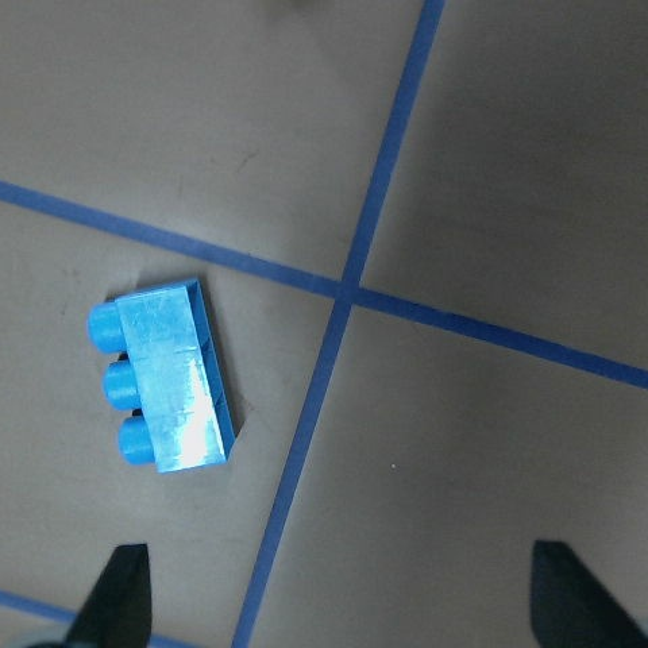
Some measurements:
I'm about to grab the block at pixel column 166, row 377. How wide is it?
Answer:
5.9 centimeters.
